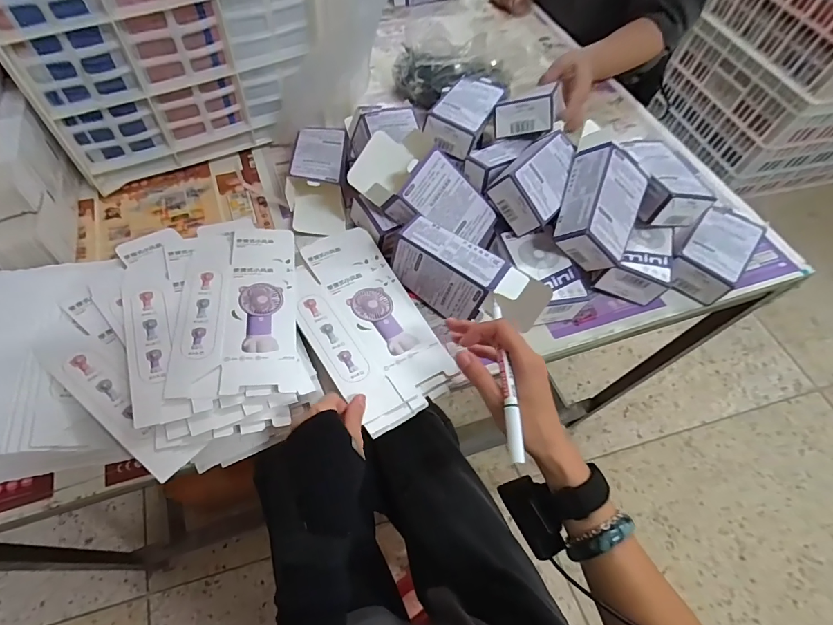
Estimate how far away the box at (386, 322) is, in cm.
49.8
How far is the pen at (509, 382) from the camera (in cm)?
36.5
